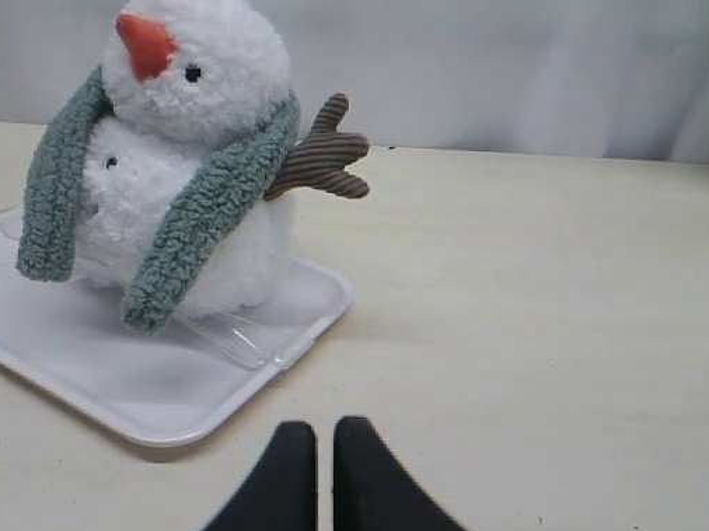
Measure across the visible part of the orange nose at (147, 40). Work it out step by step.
Actual size ≈ 2.2 cm
Opposite edges: (128, 49), (167, 33)
Apparent size = √((167 - 128)² + (49 - 33)²) = 42 px
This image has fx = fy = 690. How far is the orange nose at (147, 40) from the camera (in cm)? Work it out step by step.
Distance from the camera = focal length × actual size / apparent size = 690 × 2.2 / 42 = 36.1 cm
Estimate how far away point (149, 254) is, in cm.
35.9
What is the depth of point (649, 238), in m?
0.605
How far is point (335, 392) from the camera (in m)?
0.409
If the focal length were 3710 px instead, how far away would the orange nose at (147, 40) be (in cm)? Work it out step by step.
Distance from the camera = focal length × actual size / apparent size = 3710 × 2.2 / 42 = 194.3 cm
